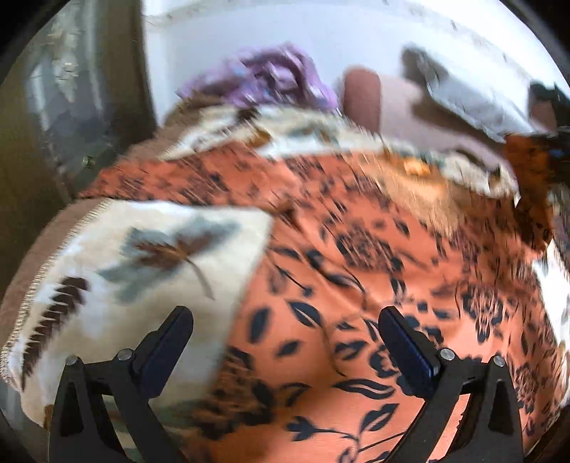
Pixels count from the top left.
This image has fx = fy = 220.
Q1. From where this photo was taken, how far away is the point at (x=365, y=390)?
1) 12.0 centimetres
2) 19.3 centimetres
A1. 1) 12.0 centimetres

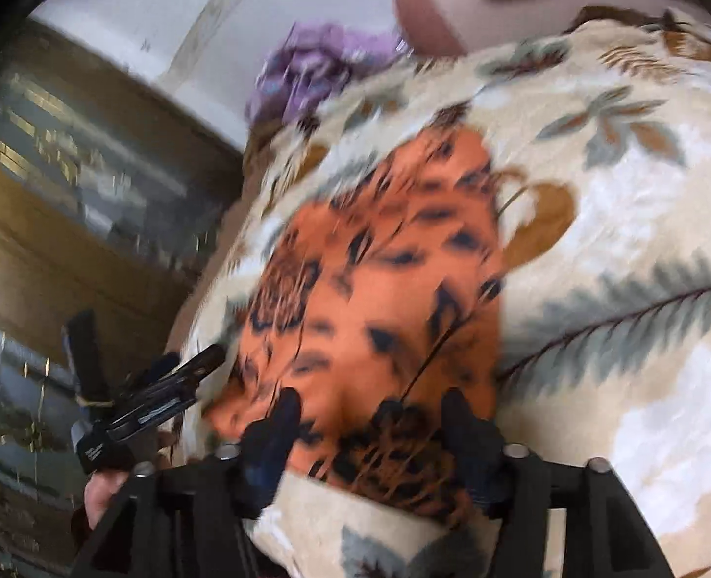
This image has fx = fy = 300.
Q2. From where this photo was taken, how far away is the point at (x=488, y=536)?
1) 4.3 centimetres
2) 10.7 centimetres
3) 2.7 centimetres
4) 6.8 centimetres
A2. 2) 10.7 centimetres

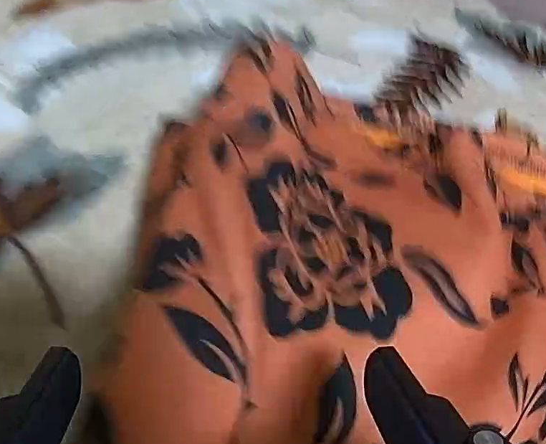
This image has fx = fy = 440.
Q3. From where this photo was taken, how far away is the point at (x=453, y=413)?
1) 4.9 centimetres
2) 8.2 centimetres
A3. 2) 8.2 centimetres

